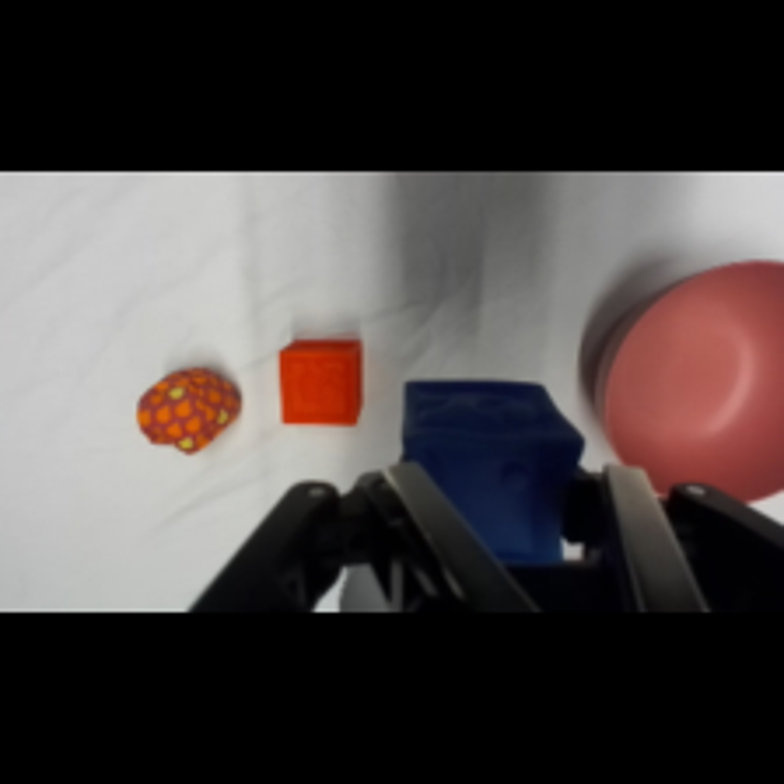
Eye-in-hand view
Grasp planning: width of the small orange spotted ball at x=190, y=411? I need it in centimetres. approx. 6.9 centimetres
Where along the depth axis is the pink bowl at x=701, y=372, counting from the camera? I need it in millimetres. approx. 347 millimetres
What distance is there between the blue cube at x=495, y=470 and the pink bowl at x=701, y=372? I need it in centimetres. approx. 31.6 centimetres
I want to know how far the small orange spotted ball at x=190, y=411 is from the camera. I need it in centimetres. approx. 31.5 centimetres
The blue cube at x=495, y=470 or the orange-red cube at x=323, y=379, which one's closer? the blue cube
